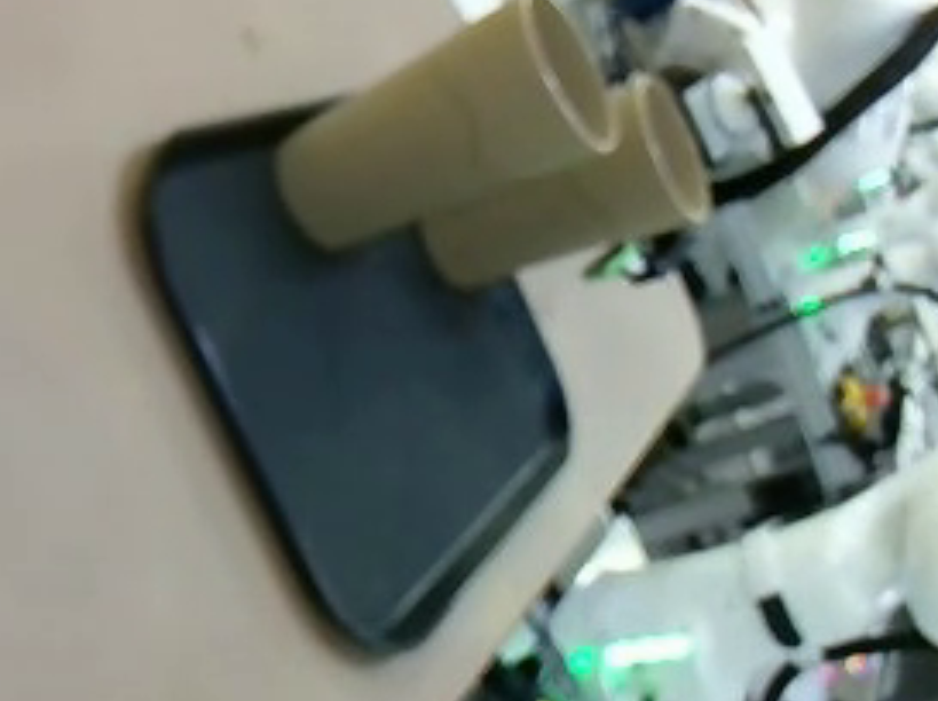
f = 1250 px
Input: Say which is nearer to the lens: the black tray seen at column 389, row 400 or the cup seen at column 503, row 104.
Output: the cup
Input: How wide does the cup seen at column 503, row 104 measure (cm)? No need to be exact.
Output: 7 cm
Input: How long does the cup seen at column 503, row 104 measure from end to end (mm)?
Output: 169 mm
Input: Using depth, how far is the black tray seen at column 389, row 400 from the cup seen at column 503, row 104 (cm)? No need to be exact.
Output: 18 cm
